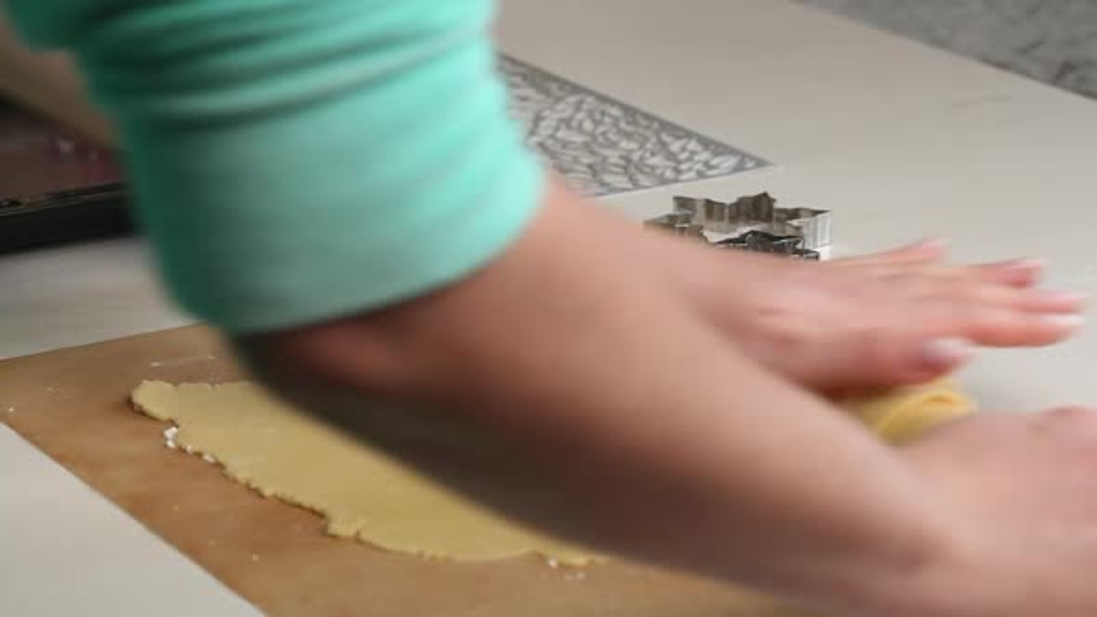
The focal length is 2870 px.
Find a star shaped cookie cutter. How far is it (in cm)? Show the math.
Location: (750, 225)
Edge pixels: (649, 220), (830, 235)
Apparent size = √((830 - 649)² + (235 - 220)²) = 182 px
True size ≈ 8.7 cm
Distance = focal length · true size / apparent size = 2870 · 8.7 / 182 = 137.2 cm
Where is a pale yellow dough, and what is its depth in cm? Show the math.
Location: (408, 493)
Edge pixels: (185, 448), (965, 411)
Apparent size = √((965 - 185)² + (448 - 411)²) = 781 px
True size ≈ 31.8 cm
Distance = focal length · true size / apparent size = 2870 · 31.8 / 781 = 116.9 cm
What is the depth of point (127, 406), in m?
1.24
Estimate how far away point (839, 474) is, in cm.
79.6
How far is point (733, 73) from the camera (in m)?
1.70
